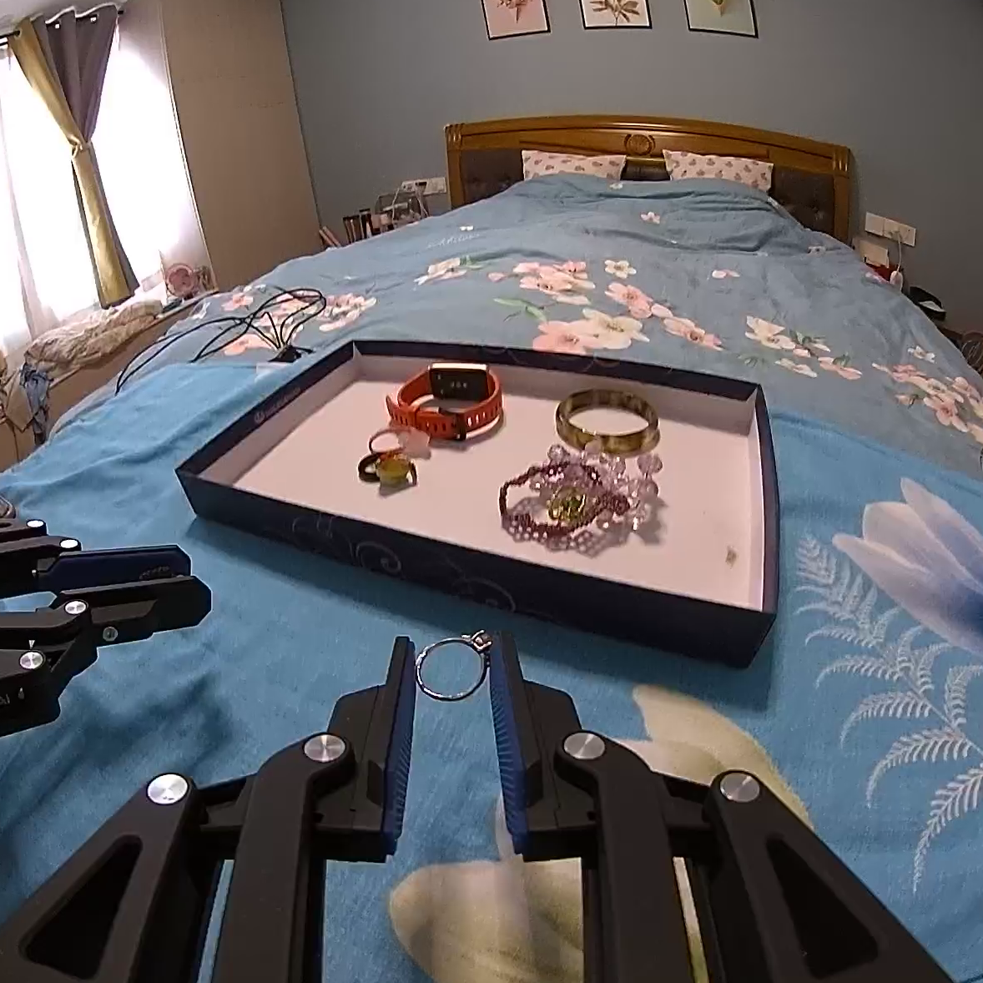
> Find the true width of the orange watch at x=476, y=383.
7.3 centimetres
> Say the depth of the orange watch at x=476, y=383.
32.4 centimetres
